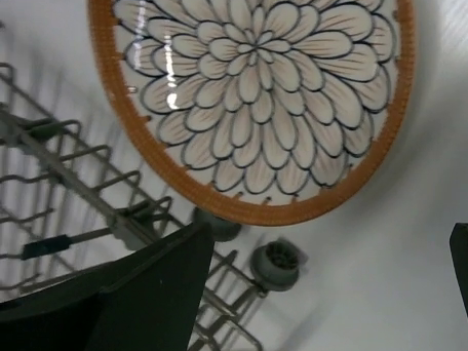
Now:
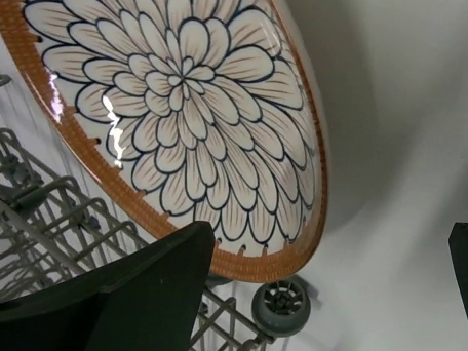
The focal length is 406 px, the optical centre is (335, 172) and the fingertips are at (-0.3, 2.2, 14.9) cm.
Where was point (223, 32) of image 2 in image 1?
[314, 17]
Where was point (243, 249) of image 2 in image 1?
[268, 200]
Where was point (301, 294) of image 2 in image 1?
[295, 257]
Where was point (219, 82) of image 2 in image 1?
[292, 55]
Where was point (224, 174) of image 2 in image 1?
[258, 137]
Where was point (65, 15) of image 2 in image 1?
out of view
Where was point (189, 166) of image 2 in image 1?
[221, 127]
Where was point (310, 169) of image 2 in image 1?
[367, 127]
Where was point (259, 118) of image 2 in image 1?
[319, 88]
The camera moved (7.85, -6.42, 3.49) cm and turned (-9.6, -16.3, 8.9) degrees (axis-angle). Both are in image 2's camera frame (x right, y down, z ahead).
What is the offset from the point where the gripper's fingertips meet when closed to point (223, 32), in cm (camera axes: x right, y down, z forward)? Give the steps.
Match in image 1: (314, 17)
Lens distortion: small
Corrected for the turn = (314, 17) rotated by (9.6, 16.3, -8.9) degrees = (402, -75)
Shift in x = 402 − 223 = 179 px
Pixels from centre = 402 − 335 = 67 px
Depth = (focal length × move right − pixels from centre × move ahead) ÷ shift = (406 × 7.85 − 67 × 3.49) ÷ 179 = (3187.1 − 233.83) ÷ 179 = 2953.27 ÷ 179 = 16.5 cm
Right of the camera = (x − centre x) × depth ÷ focal length = (223 − 335) × 16.5 ÷ 406 = -4.6 cm
Down from the camera = (y − centre y) × depth ÷ focal length = (32 − 172) × 16.5 ÷ 406 = -5.7 cm
From the fingertips = (right, down, depth) − fingertips = (-4.6, -5.7, 16.5) − (-0.3, 2.2, 14.9) = (-4.3, -7.9, 1.6) cm
Would the fingertips close on that exact spot? no
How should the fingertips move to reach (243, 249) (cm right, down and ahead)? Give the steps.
Match in image 1: (268, 200)
Lens distortion: small
Corrected for the turn = (268, 200) rotated by (9.6, 16.3, -8.9) degrees = (384, 133)
Shift in x = 384 − 243 = 141 px
Pixels from centre = 384 − 335 = 49 px
Depth = (focal length × move right − pixels from centre × move ahead) ÷ shift = (406 × 7.85 − 49 × 3.49) ÷ 141 = (3187.1 − 171.01) ÷ 141 = 3016.09 ÷ 141 = 21.4 cm
Right of the camera = (x − centre x) × depth ÷ focal length = (243 − 335) × 21.4 ÷ 406 = -4.8 cm
Down from the camera = (y − centre y) × depth ÷ focal length = (249 − 172) × 21.4 ÷ 406 = 4.1 cm
From the fingertips = (right, down, depth) − fingertips = (-4.8, 4.1, 21.4) − (-0.3, 2.2, 14.9) = (-4.5, 1.9, 6.5) cm
Would the fingertips close on that exact spot? no
